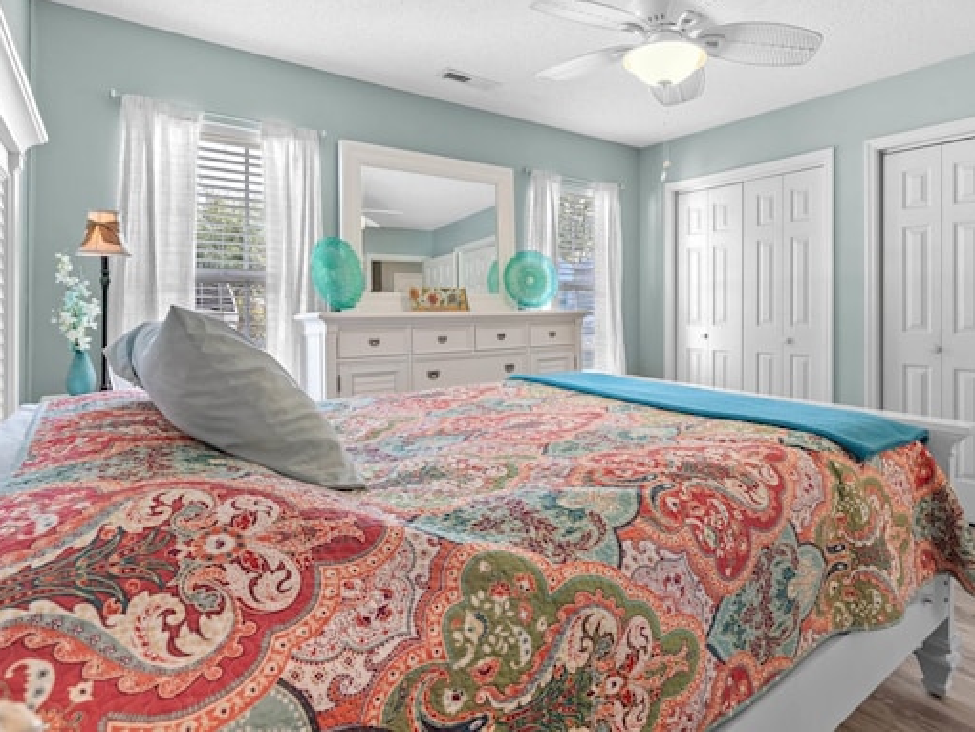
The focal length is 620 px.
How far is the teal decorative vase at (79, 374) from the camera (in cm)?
243.8
